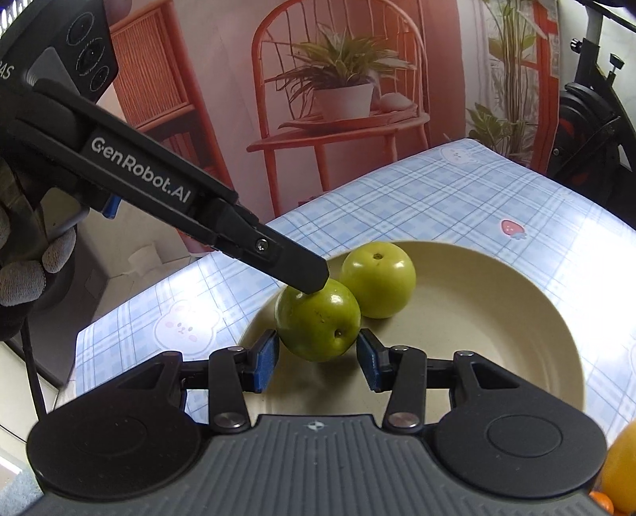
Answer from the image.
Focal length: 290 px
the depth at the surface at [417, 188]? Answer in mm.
approximately 298 mm
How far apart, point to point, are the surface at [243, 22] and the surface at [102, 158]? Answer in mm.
approximately 642 mm
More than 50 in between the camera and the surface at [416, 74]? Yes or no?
no
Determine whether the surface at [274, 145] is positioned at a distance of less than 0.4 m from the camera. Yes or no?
no
